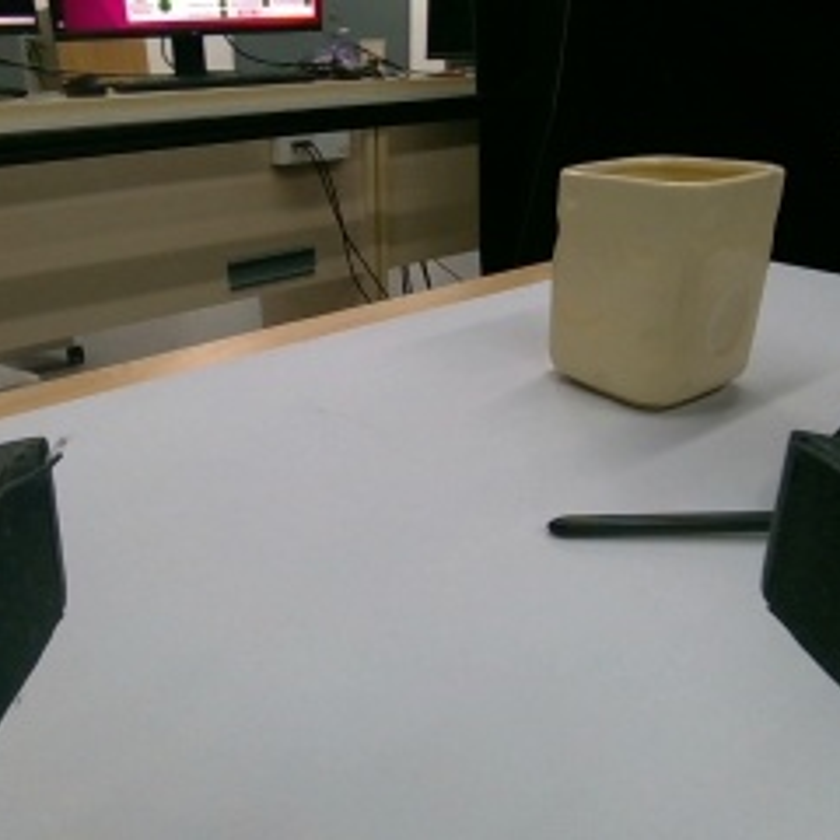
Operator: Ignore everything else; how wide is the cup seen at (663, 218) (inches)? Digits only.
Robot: 3.8
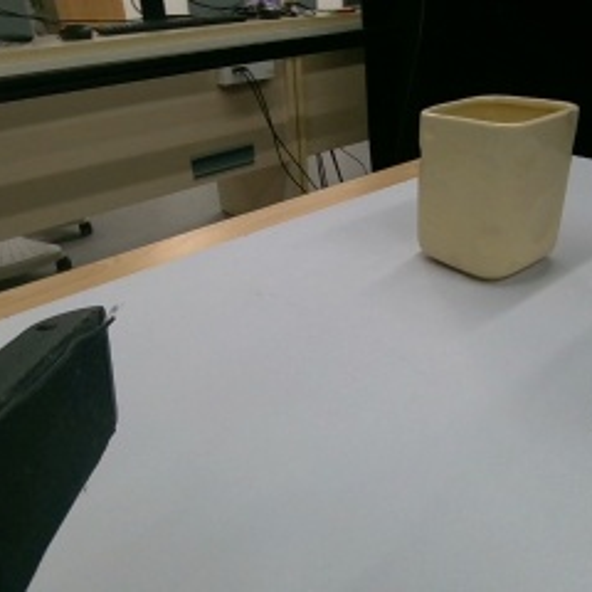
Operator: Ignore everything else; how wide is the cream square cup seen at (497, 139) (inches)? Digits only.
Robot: 3.8
